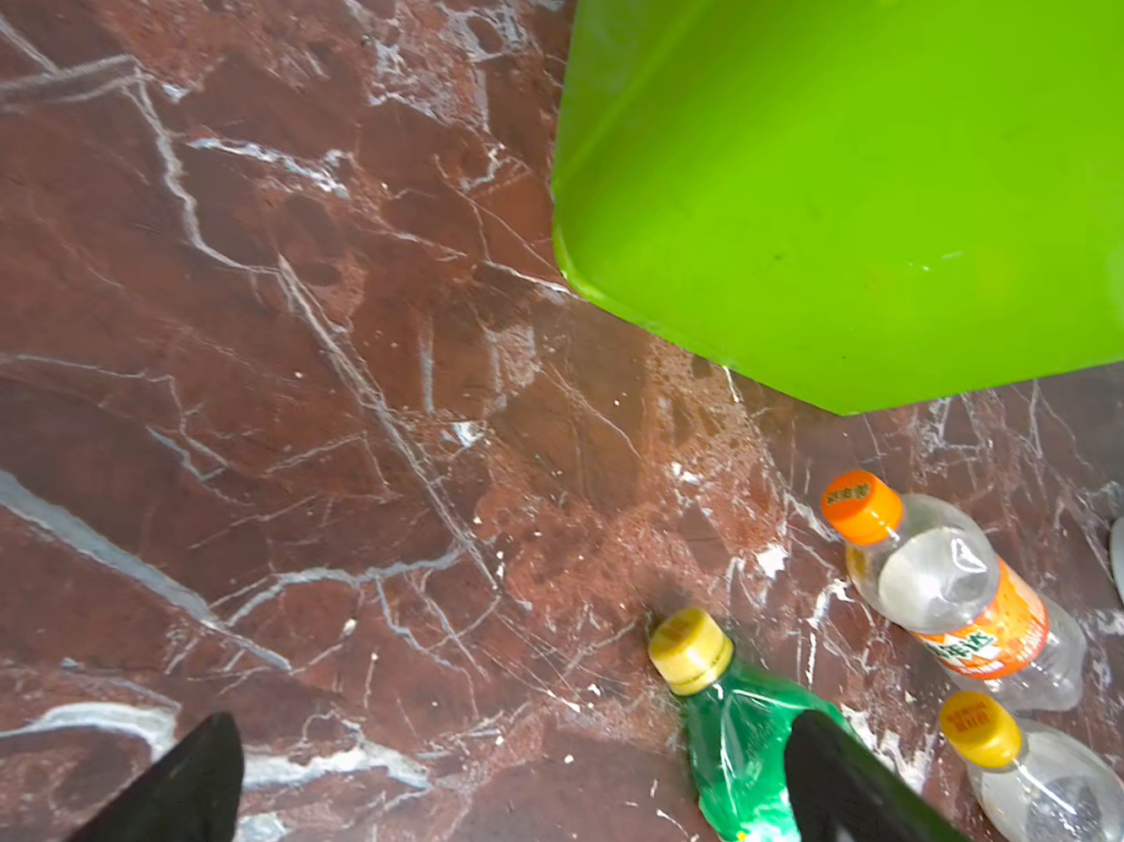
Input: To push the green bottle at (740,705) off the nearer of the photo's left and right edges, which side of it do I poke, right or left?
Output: Left.
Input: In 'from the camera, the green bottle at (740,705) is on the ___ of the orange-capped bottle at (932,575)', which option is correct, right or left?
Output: Left.
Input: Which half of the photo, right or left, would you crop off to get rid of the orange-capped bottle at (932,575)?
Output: Right.
